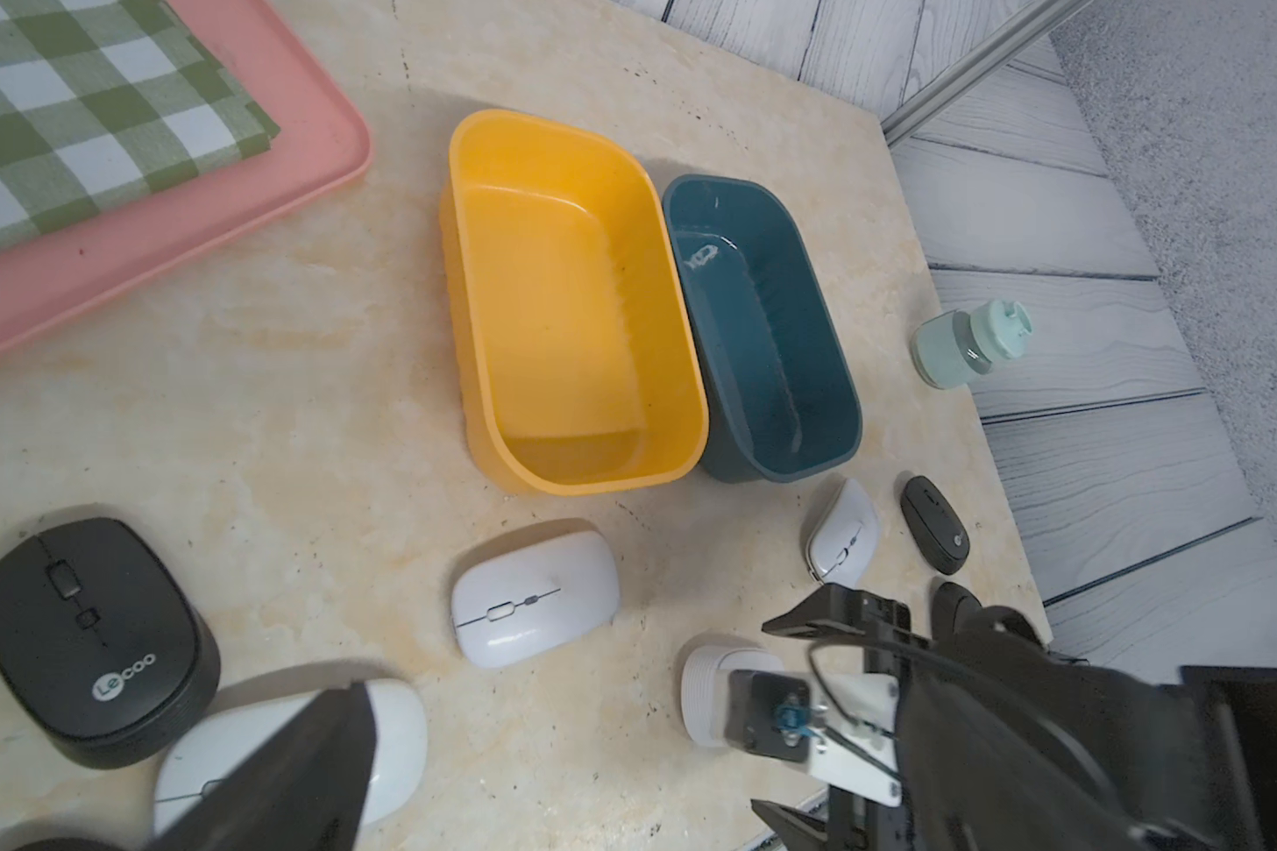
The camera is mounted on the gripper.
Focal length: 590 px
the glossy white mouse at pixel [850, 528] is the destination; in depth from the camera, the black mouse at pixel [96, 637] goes farther
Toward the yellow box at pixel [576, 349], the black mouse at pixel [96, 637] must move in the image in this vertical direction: up.
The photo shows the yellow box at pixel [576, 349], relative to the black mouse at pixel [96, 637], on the right.
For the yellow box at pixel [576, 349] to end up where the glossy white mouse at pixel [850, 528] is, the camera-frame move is 23.4 cm to the right, 14.4 cm down and 8.4 cm forward.
